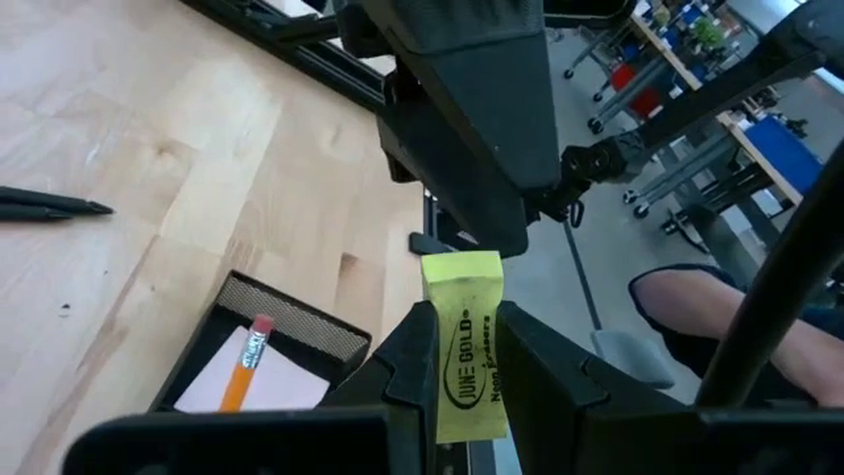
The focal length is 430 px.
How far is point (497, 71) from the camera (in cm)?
9.1
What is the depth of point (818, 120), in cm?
354.5
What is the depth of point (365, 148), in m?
0.512
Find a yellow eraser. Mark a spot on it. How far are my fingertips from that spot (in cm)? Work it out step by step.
Where the fingertips would meet: pixel (465, 316), depth ~ 11.0 cm
Yellow eraser: pixel (464, 346), depth ~ 10.4 cm
Ahead = object depth - fingertip depth = 10.4 - 11.0 = -0.6 cm
Right of the fingertips ~ -0.1 cm
Down from the fingertips ~ 0.6 cm
Distance = sqrt(ahead**2 + right**2 + down**2) = sqrt((-0.6)**2 + (-0.1)**2 + 0.6**2) = 0.9 cm
